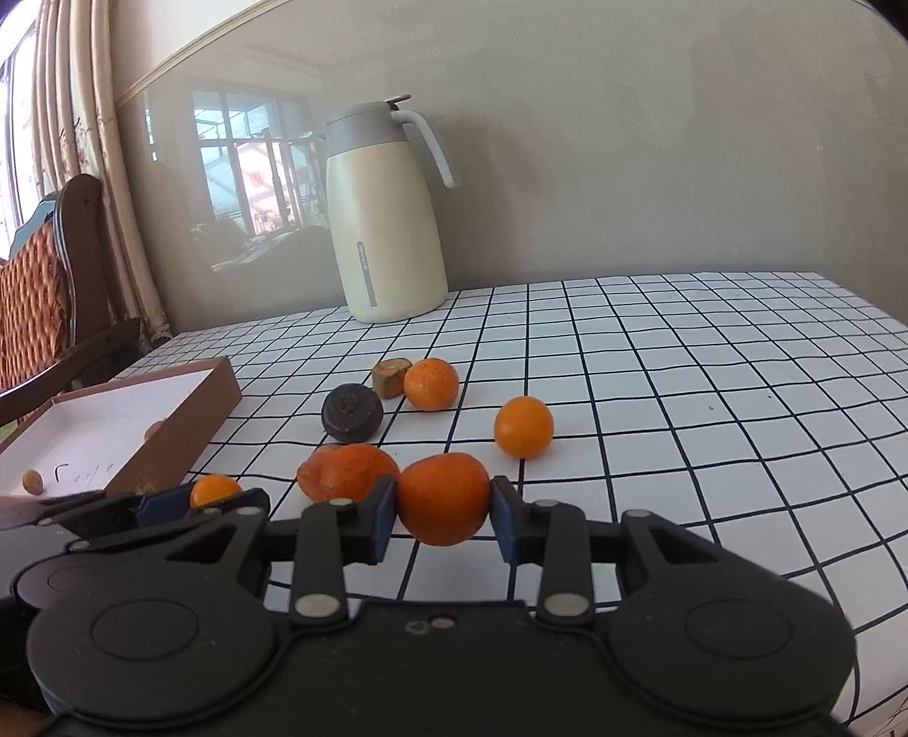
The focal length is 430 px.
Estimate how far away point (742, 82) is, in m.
0.373
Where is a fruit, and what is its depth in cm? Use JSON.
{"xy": [430, 382], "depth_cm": 29.1}
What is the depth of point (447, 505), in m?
0.125
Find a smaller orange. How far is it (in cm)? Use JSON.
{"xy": [213, 487], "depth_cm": 18.6}
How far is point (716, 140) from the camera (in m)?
0.431
